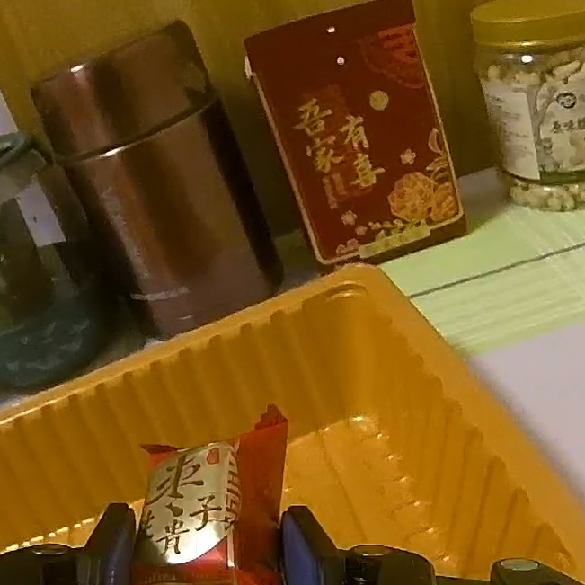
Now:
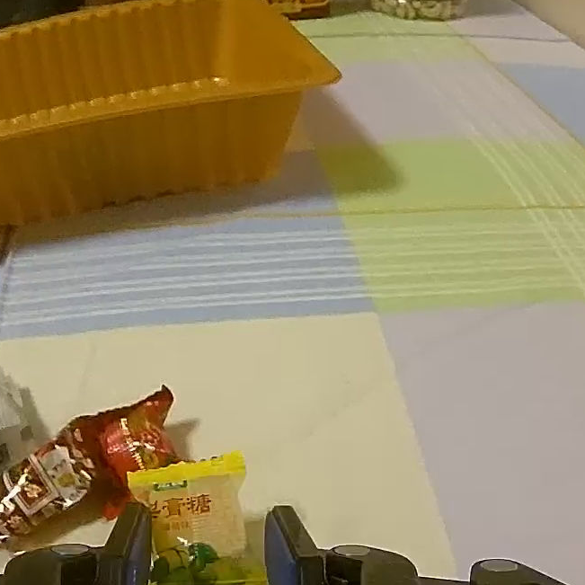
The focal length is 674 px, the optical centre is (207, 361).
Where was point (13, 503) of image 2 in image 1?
out of view
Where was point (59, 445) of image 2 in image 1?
out of view
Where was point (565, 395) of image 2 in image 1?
out of view
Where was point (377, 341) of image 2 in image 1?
out of view
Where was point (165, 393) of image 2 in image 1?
out of view
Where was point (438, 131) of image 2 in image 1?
out of view
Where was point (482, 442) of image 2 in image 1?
out of view
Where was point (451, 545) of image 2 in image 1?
out of view
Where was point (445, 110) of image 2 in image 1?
out of view
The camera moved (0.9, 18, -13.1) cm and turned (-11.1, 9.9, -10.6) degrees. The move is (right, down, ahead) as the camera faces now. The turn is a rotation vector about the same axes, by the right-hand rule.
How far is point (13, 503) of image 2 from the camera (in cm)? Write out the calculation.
Match in image 1: out of view, so can't triangulate
Depth by eye ~ 20.9 cm
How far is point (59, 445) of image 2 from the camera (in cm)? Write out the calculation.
Match in image 1: out of view, so can't triangulate
Depth by eye ~ 21.4 cm
